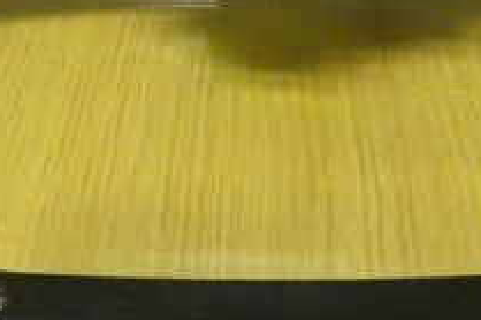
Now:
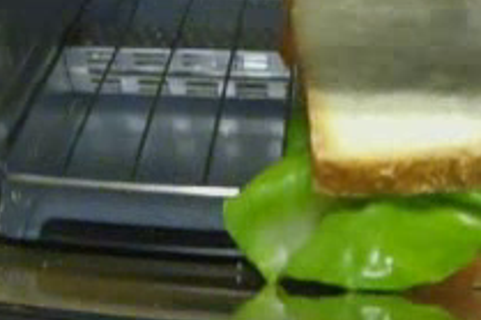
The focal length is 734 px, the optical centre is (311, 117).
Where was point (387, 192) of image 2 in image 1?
out of view
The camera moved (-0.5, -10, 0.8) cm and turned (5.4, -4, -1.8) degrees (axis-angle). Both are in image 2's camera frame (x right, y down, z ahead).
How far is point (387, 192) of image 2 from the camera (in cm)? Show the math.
Match in image 1: out of view, so can't triangulate
Depth ≈ 20.1 cm
